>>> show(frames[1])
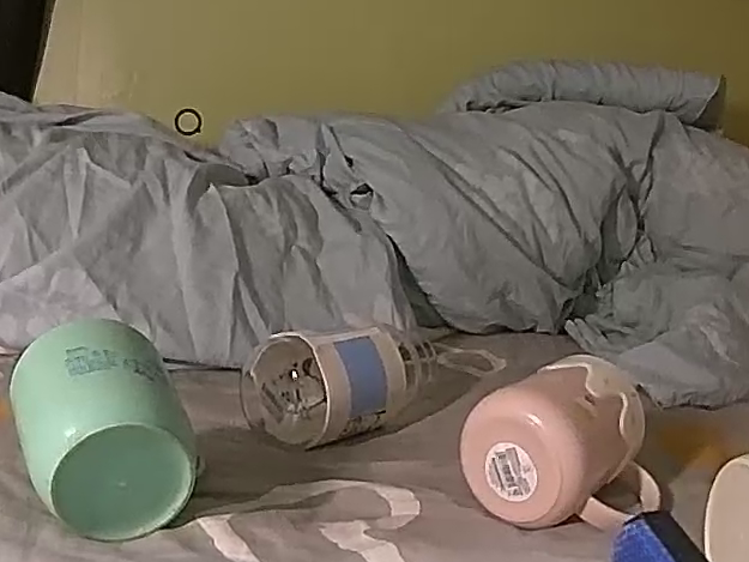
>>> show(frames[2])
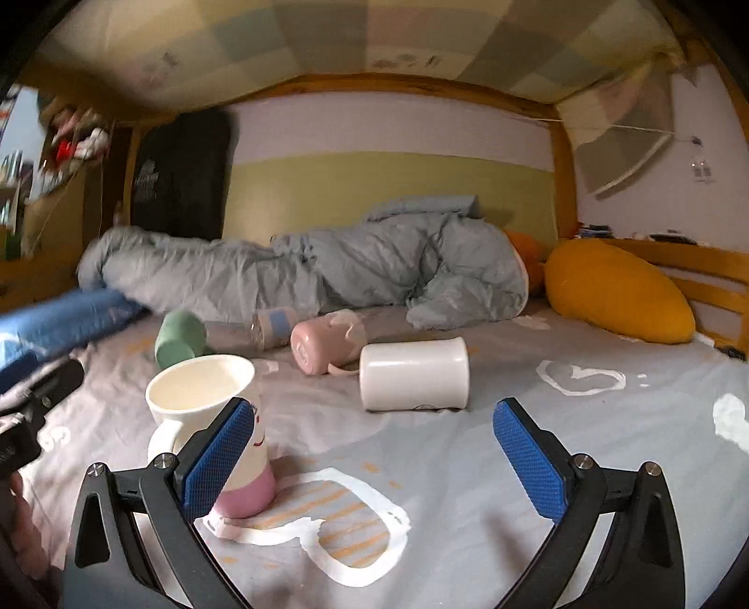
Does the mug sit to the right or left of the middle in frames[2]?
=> left
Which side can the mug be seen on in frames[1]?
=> right
